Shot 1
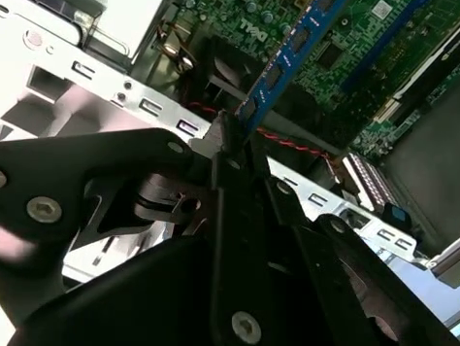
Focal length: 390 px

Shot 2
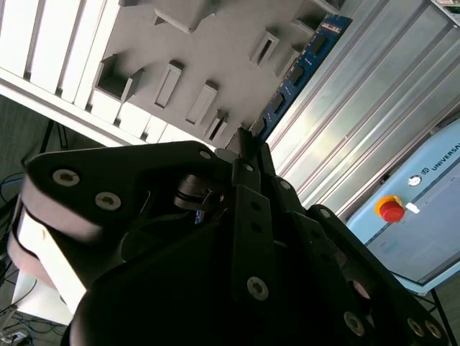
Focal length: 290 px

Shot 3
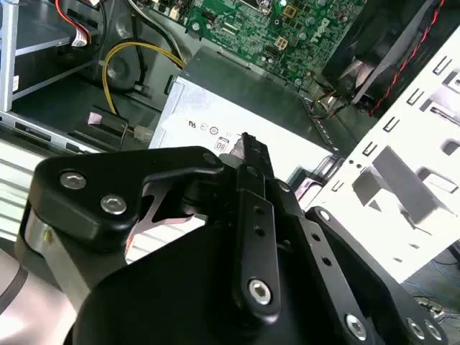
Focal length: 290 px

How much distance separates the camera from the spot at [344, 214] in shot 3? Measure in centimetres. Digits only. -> 45.6
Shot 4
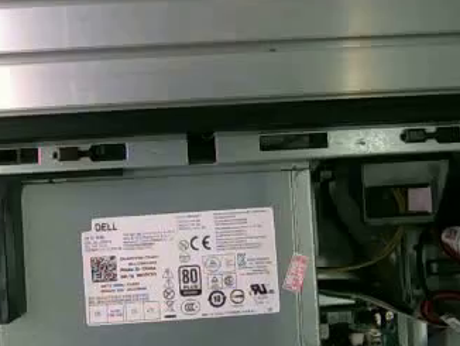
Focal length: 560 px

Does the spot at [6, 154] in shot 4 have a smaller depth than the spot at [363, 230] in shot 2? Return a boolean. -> true
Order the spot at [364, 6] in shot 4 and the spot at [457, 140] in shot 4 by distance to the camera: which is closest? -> spot at [457, 140] in shot 4
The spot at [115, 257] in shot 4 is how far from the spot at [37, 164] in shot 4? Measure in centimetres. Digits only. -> 4.7
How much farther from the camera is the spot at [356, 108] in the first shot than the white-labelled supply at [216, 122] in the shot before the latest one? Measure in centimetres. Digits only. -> 10.3
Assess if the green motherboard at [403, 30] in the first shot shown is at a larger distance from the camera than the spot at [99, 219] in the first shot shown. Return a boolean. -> true
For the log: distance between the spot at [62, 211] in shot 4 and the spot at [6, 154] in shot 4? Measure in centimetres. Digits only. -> 3.1
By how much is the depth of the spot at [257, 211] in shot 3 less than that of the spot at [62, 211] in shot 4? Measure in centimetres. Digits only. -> 12.5
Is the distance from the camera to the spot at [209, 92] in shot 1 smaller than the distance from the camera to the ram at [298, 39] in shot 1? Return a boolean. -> false
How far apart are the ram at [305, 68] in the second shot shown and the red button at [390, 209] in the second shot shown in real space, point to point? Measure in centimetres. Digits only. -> 31.2
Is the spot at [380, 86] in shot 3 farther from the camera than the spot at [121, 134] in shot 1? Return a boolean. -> true
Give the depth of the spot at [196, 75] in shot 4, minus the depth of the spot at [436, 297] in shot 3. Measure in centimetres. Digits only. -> -142.9
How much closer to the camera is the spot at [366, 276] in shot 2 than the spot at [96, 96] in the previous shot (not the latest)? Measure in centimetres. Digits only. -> 21.8
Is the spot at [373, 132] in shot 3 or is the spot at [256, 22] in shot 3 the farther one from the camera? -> spot at [256, 22] in shot 3
